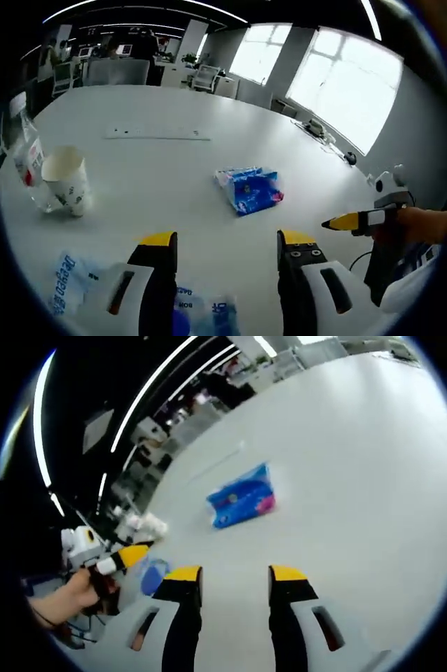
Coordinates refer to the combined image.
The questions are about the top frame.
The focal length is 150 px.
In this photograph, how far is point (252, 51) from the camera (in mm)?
2970

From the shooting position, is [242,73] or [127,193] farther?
[242,73]

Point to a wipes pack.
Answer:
(218, 318)

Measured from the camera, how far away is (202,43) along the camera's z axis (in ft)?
13.854

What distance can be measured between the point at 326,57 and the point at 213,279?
299.6cm

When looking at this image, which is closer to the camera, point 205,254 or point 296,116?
point 205,254

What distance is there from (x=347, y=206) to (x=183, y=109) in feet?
2.376

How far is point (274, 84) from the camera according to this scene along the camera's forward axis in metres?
2.552

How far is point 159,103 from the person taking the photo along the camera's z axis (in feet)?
1.691

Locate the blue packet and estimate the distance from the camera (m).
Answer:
[249, 189], 0.284 m

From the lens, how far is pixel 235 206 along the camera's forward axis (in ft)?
0.808

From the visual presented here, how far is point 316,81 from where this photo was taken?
1.826 metres

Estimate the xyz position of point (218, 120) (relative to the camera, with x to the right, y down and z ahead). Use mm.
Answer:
(-22, -184, 554)

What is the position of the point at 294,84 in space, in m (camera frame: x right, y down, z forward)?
(1.302, -1.532, 2.206)

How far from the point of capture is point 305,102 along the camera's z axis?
2097 millimetres

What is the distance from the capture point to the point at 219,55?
4.171 m

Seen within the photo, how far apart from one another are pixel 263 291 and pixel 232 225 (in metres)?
0.118

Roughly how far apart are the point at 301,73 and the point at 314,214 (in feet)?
9.106

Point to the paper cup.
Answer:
(66, 179)

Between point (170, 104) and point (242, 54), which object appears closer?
point (170, 104)
